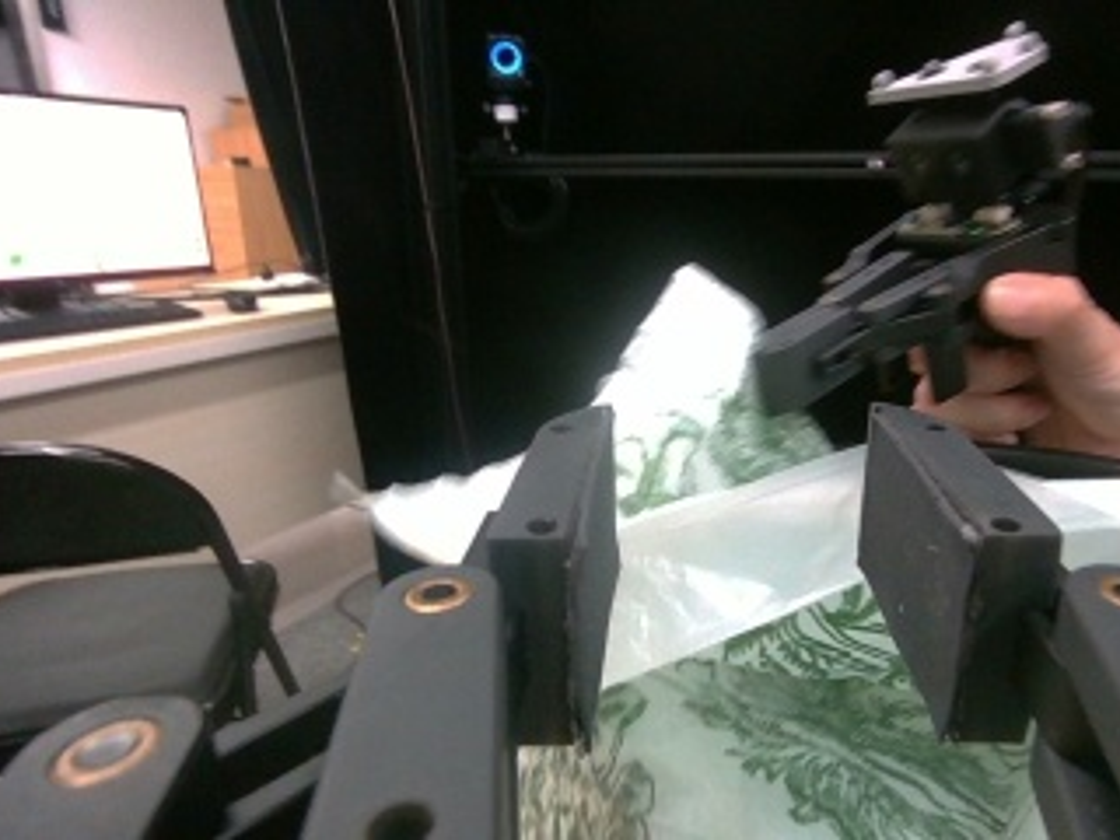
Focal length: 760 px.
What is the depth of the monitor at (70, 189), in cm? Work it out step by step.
True size ≈ 36.1 cm
Edges: (70, 99), (70, 288)
Size in the image = 288 - 99 = 189 px
Distance from the camera = focal length · true size / size in the image = 760 · 36.1 / 189 = 145.2 cm
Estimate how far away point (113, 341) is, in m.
1.319
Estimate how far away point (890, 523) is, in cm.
10.0
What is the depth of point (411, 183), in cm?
145.3
